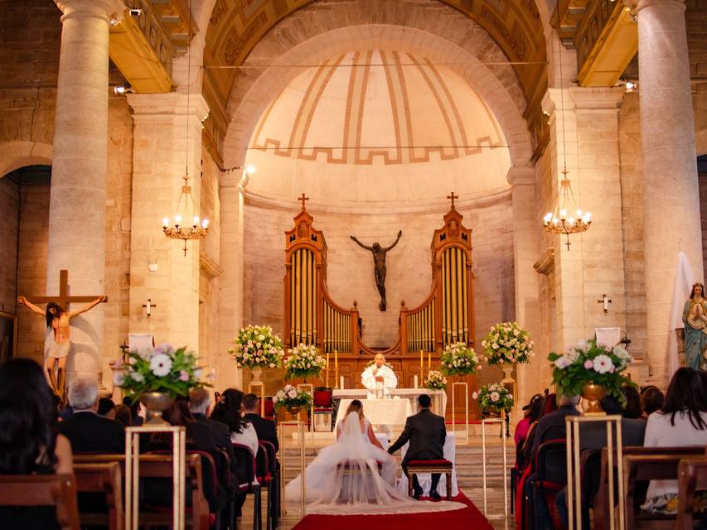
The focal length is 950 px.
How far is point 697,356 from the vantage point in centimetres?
1011

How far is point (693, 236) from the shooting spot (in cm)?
1093

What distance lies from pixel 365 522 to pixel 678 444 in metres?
3.41

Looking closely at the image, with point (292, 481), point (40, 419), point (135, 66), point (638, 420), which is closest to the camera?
point (40, 419)

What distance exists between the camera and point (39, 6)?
1658 cm

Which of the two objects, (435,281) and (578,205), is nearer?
(578,205)

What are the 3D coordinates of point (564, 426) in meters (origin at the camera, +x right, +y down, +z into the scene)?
(1.59, 1.22, 7.14)

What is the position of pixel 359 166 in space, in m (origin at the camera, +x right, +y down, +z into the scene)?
(0.15, -2.63, 25.20)

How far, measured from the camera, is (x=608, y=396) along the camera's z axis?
266 inches

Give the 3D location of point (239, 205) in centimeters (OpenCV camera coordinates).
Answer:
(-245, -127, 2034)

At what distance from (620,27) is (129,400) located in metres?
9.21

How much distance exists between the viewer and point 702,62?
15865 millimetres

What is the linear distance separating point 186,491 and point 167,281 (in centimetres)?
999

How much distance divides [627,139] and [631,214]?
49.7 inches

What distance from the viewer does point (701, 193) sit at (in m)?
19.1

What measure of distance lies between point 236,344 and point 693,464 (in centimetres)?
1247

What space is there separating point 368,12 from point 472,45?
238cm

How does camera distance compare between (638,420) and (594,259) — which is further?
(594,259)

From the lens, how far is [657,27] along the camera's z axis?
11.3m

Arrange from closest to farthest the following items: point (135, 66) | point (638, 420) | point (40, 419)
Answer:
point (40, 419), point (638, 420), point (135, 66)

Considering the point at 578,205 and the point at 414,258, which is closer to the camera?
the point at 578,205

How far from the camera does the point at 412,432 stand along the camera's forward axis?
9.73 m

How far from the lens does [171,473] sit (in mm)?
5854
